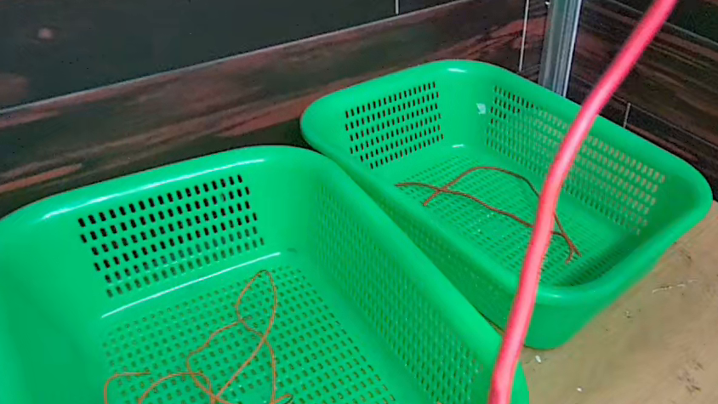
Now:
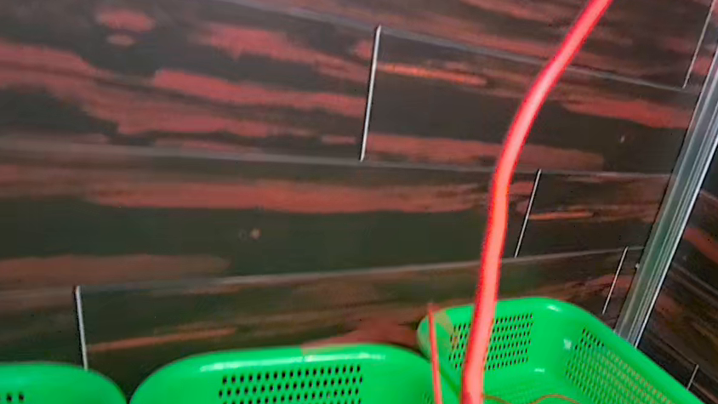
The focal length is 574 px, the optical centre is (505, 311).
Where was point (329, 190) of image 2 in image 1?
out of view
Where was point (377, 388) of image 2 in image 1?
[269, 196]
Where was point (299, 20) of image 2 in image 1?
out of view
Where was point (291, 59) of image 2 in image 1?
out of view
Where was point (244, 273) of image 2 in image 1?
[58, 91]
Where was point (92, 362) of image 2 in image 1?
out of view
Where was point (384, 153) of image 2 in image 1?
out of view
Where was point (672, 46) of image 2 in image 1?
out of view
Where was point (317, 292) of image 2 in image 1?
[165, 100]
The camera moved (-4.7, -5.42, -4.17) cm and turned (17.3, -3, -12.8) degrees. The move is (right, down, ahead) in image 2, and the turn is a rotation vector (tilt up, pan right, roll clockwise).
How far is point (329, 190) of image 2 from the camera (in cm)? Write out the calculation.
Match in image 1: out of view, so can't triangulate
Estimated depth ≈ 54.3 cm
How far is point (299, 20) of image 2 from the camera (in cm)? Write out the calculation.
Match in image 1: out of view, so can't triangulate
Estimated depth ≈ 45.7 cm
